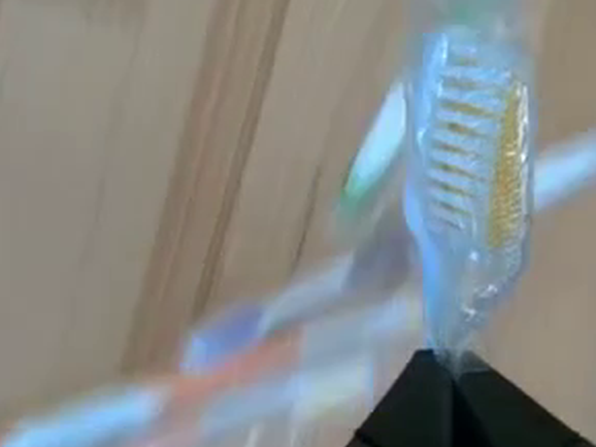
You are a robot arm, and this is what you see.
Check whether the distance from the camera to pixel (298, 7) exceeds 20 cm. Return a boolean.
True
Check whether the distance from the camera to pixel (275, 445) exceeds 46 cm. Return a boolean.
False
Check whether the distance from the camera to pixel (244, 301) exceeds 40 cm. Return a boolean.
False
